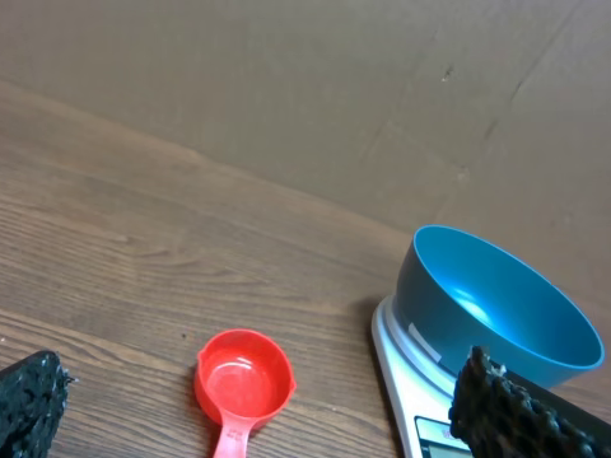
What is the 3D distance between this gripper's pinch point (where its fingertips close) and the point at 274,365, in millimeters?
200

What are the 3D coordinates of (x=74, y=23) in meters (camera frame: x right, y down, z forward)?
(-0.297, -0.265, 0.502)

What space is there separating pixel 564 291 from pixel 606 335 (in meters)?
0.100

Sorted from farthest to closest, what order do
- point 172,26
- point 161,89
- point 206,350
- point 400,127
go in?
point 400,127 > point 161,89 > point 172,26 > point 206,350

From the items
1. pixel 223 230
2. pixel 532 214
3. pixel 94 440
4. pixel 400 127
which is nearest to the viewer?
pixel 94 440

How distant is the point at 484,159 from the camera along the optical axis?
628 millimetres

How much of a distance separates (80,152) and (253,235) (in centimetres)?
22.4

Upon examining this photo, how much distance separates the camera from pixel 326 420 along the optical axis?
0.301m

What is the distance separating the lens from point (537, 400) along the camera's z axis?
0.246 feet

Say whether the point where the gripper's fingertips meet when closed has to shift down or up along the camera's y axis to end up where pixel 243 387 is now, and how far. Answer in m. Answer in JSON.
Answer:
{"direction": "down", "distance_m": 0.071}

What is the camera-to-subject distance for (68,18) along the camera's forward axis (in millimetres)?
499

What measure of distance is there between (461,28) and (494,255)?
29.9 centimetres

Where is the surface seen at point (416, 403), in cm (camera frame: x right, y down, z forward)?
(8.4, 13.3, 32.3)

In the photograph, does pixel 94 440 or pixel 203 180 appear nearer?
pixel 94 440

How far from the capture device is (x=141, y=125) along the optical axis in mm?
570

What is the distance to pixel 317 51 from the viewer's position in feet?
1.773

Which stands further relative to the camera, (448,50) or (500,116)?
(500,116)

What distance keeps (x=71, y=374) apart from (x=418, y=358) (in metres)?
0.260

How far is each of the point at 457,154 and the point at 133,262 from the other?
0.480 meters

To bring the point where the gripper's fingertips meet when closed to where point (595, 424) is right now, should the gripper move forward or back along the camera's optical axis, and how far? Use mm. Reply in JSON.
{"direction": "back", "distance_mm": 28}

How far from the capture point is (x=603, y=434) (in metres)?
0.064

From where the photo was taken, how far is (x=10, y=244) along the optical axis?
303mm

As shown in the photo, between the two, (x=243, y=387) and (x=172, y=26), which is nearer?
(x=243, y=387)

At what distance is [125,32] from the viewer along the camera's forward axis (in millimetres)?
512

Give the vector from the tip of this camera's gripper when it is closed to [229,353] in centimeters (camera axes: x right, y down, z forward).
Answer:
(-4.3, 5.2, 18.9)

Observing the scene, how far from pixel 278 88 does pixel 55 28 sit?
299mm

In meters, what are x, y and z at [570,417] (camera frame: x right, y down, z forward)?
(0.042, 0.030, 0.069)
